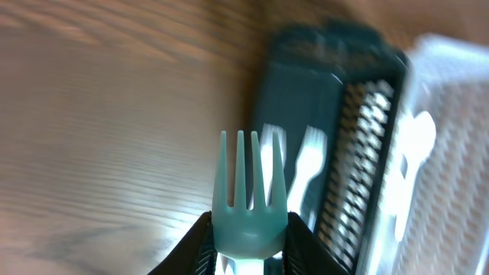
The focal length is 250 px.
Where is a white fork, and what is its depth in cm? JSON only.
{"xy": [311, 157], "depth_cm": 29.3}
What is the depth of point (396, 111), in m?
0.210
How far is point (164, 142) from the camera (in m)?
0.260
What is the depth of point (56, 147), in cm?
24.1
